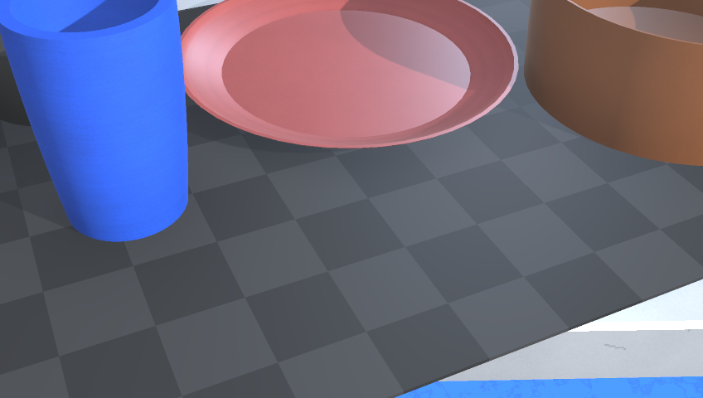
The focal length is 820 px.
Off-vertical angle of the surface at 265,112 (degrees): 90
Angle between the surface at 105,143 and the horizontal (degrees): 86
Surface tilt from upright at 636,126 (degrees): 4
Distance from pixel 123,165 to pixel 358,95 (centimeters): 13
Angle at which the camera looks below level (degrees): 39
